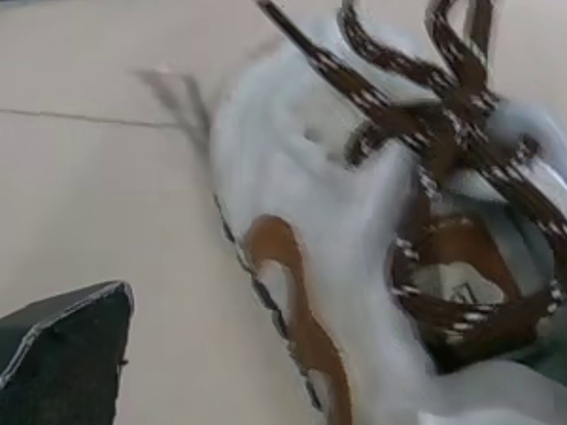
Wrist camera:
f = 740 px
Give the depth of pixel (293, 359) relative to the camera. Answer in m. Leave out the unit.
0.176
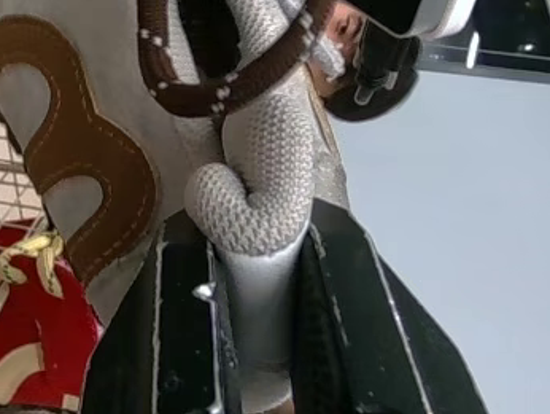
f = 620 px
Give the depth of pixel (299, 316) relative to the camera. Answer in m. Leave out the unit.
0.079
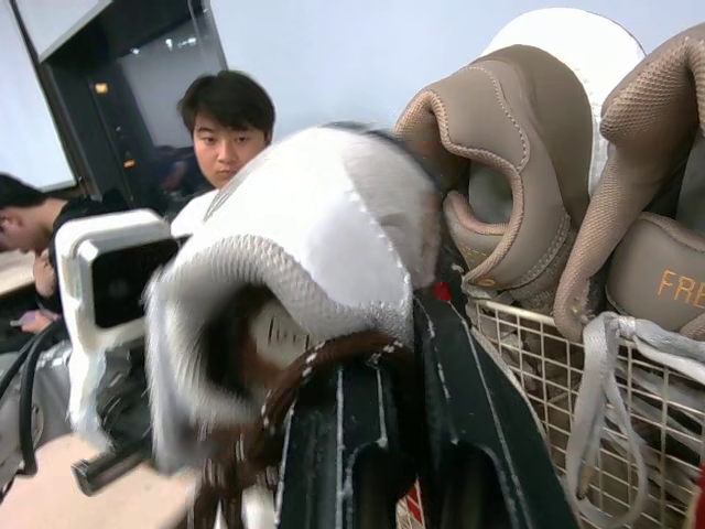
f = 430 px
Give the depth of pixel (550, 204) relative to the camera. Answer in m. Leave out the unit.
0.180
